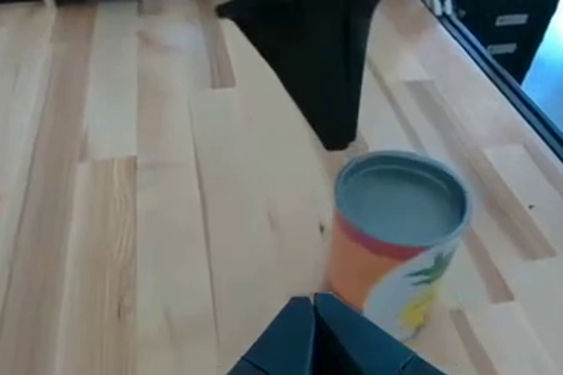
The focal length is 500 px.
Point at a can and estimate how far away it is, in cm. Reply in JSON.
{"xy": [400, 238], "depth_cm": 21.9}
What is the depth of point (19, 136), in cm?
39.7
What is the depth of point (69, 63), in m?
0.472
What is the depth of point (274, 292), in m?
0.299
